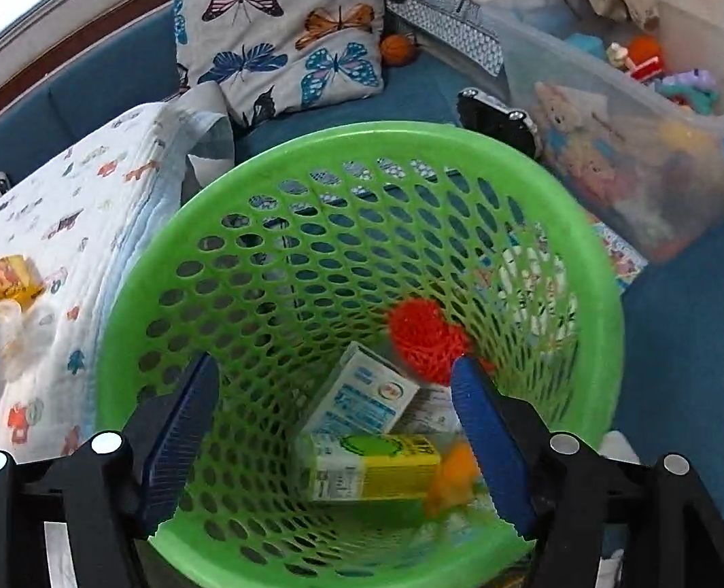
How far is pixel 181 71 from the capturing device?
96.7 cm

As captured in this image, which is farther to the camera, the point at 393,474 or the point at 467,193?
the point at 393,474

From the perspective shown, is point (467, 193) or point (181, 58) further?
point (181, 58)

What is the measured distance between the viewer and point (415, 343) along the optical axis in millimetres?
357

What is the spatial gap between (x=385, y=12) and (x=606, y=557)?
1237 millimetres

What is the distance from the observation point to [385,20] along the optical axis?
97.8 centimetres

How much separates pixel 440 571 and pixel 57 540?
18.3 centimetres

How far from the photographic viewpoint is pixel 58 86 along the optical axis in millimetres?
925

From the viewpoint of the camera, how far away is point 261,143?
90.4 cm

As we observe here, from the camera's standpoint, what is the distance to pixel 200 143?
49.3 cm

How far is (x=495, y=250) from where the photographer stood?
0.857 feet

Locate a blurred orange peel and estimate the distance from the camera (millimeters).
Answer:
[454,476], 280 millimeters

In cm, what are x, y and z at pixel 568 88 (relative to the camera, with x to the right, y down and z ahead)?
(27.5, -25.8, 45.0)

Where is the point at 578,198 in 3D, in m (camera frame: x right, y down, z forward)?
(0.331, -0.137, 0.566)

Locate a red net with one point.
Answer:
[423, 333]

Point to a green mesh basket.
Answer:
(366, 139)

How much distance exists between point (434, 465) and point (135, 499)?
10.66 inches

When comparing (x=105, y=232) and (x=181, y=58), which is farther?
(x=181, y=58)

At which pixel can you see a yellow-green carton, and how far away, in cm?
(372, 462), 29.1 cm

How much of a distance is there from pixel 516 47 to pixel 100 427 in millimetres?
648

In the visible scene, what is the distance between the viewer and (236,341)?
0.31 meters
